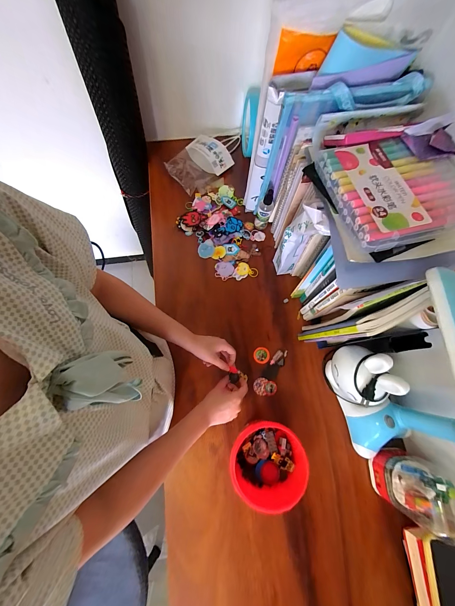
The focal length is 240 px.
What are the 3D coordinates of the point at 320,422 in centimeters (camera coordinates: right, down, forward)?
(21.4, 27.5, 54.3)

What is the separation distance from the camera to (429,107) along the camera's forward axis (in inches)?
15.27

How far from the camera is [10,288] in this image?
7.82 inches

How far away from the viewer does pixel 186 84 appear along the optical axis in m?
0.79

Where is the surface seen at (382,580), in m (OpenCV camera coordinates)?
(0.311, 0.559, 0.474)

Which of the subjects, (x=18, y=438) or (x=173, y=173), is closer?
(x=18, y=438)

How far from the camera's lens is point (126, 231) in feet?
4.25

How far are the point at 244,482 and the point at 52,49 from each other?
123.3cm

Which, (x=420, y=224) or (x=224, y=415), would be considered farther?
(x=224, y=415)

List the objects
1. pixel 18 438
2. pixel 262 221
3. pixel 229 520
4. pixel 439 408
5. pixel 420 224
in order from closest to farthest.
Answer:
pixel 18 438
pixel 420 224
pixel 439 408
pixel 229 520
pixel 262 221

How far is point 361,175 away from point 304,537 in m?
0.70

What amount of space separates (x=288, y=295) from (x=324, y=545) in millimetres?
544

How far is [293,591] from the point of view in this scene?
1.526 feet

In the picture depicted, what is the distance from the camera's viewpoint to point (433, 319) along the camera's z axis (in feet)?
1.33

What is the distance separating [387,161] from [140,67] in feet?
2.63

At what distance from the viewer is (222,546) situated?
1.589 feet

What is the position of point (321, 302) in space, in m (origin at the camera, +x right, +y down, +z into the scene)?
(0.201, 0.000, 0.505)

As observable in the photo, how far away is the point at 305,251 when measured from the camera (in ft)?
1.80

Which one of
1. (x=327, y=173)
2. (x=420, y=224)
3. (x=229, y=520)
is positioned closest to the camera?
(x=420, y=224)

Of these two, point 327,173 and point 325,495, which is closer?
point 327,173

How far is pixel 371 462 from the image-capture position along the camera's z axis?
51.2cm

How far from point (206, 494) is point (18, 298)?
541 mm

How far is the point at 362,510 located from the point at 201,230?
769 mm
